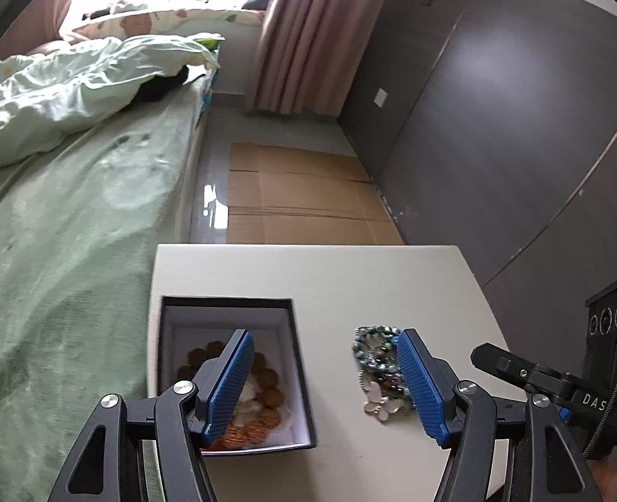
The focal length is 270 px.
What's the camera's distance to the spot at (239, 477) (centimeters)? 15.3 cm.
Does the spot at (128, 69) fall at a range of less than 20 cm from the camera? No.
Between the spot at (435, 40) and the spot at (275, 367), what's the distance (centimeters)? 122.0 cm.
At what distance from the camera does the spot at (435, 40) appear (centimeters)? 76.2 cm.
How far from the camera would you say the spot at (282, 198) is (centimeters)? 104.1 cm.
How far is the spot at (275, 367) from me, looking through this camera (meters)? 0.205 m.
